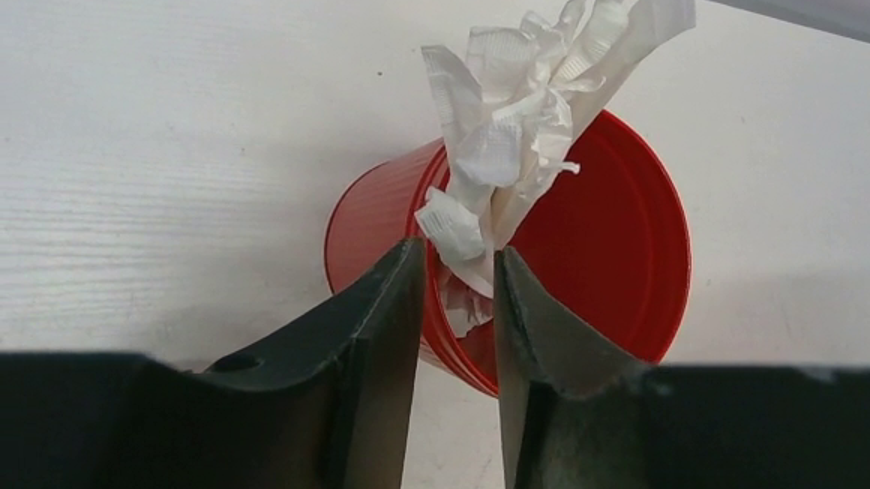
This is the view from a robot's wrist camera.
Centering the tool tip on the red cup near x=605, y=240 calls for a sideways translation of 59 millimeters to the right.
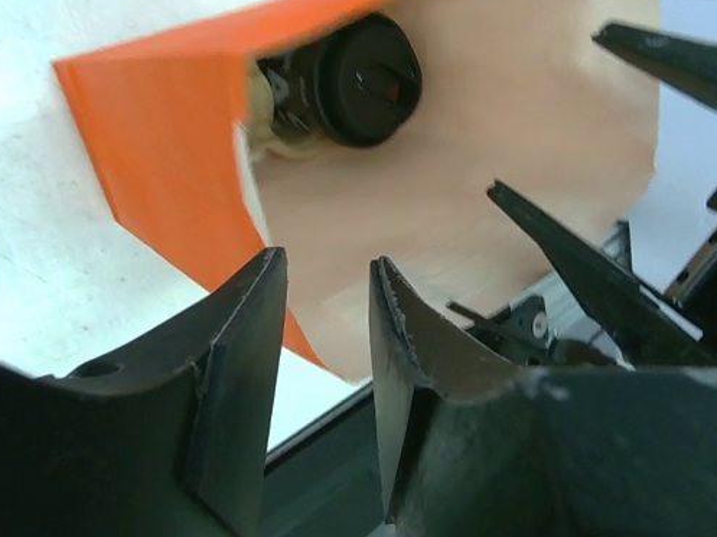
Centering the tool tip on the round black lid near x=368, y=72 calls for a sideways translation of 17 millimeters to the right.
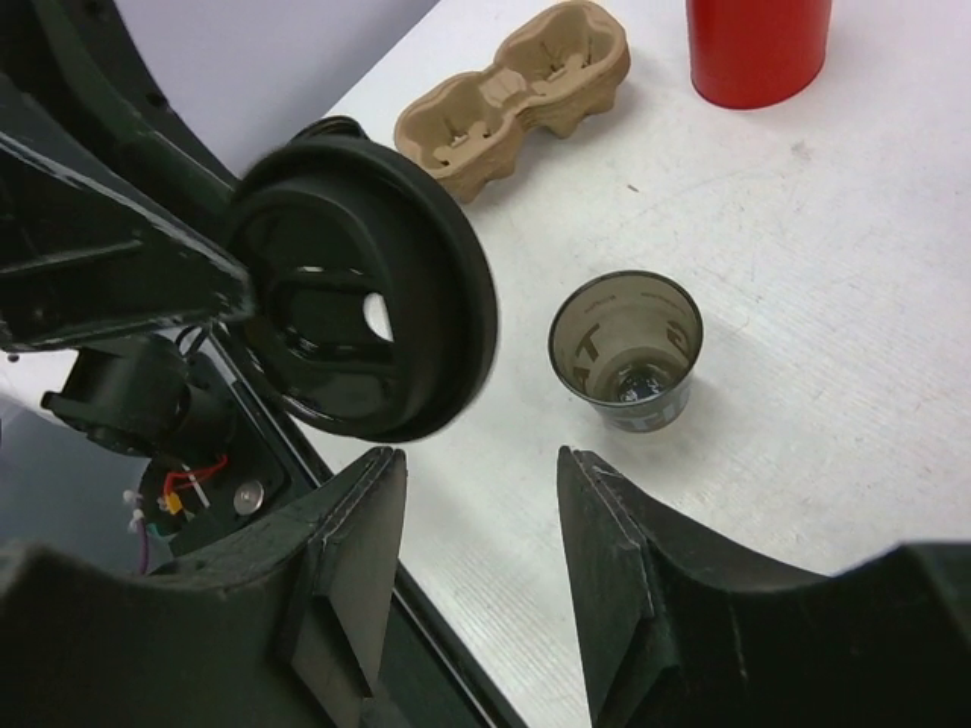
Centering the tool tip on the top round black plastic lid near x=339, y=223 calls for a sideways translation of 31 millimeters to the left.
